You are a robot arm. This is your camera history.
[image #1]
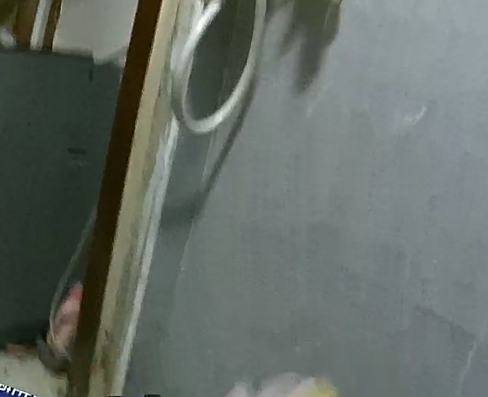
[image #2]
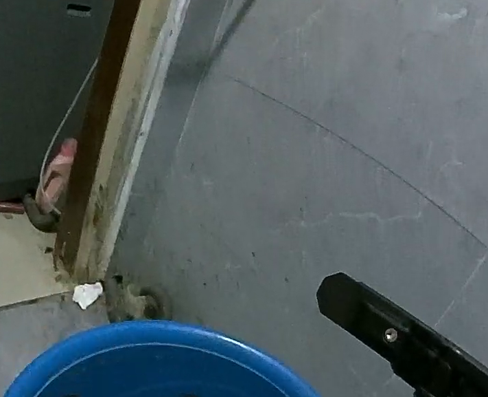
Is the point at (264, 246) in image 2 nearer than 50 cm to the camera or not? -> no
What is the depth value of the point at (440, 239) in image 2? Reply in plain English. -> The distance between the lens and the point at (440, 239) in image 2 is 56.1 cm.
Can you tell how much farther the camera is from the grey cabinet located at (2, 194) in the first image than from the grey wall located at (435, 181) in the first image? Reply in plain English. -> The front-to-back separation from the grey wall located at (435, 181) in the first image back to the grey cabinet located at (2, 194) in the first image is 34.2 cm.
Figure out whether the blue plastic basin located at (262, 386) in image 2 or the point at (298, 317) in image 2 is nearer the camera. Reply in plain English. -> Weighing the point at (298, 317) in image 2 against the blue plastic basin located at (262, 386) in image 2 for camera distance, the nearer is the blue plastic basin located at (262, 386) in image 2.
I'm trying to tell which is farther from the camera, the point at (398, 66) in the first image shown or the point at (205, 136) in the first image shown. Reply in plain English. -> Checking the point at (398, 66) in the first image shown against the point at (205, 136) in the first image shown, the farther from the camera turns out to be the point at (205, 136) in the first image shown.
